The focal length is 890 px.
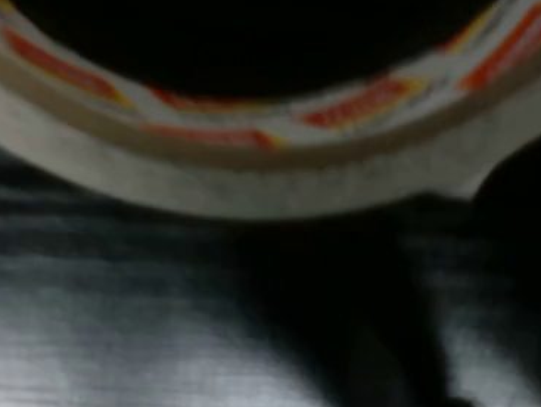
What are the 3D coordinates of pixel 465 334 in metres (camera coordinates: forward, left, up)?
(0.140, -0.030, -0.020)

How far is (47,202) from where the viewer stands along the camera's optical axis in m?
0.122

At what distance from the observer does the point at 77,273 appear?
12.5 cm

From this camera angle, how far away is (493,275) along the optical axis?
0.135 m

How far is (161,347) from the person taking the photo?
12.9 centimetres

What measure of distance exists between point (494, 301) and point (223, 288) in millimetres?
42

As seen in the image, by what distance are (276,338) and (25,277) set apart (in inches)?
1.48

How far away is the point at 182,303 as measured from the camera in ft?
0.420

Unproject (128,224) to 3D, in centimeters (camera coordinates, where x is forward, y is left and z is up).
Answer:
(12.4, 2.0, -0.3)

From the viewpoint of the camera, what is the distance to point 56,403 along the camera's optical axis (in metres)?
0.130

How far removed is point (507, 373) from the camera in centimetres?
14.2

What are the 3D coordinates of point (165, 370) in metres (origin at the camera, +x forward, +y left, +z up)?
(0.131, 0.016, -0.025)

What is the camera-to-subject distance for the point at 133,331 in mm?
128

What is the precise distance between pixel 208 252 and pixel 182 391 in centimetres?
2.2

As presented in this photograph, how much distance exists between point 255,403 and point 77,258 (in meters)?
0.035

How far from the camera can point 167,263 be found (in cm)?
12.6
